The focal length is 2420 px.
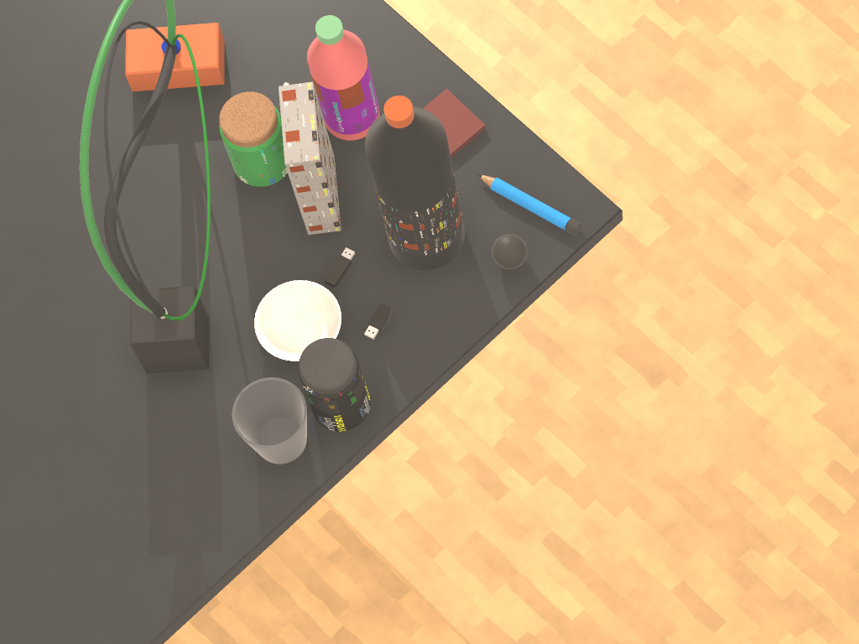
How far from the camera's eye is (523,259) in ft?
8.950

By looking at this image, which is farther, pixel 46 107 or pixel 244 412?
pixel 46 107

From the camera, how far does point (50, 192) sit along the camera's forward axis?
9.332 feet

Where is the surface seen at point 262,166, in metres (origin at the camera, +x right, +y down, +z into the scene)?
(-0.191, -0.178, 2.769)

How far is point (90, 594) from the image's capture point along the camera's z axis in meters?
2.646

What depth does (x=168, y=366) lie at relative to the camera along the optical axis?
272.4 centimetres

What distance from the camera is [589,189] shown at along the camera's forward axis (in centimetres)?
278.1

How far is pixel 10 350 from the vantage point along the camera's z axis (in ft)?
9.087

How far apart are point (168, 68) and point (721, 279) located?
0.996 meters

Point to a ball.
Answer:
(509,251)

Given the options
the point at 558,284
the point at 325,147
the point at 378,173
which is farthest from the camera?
the point at 558,284

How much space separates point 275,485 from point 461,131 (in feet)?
1.559

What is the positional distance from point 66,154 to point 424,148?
53.9 centimetres

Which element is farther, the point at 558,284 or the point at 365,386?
the point at 558,284

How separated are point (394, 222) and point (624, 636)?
33.39 inches

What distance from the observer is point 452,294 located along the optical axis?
9.006 ft

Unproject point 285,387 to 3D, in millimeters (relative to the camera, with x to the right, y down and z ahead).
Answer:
(-157, 72, 2639)

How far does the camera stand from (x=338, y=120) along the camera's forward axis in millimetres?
2790

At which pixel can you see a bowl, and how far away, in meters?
(296, 318), 2.747 meters
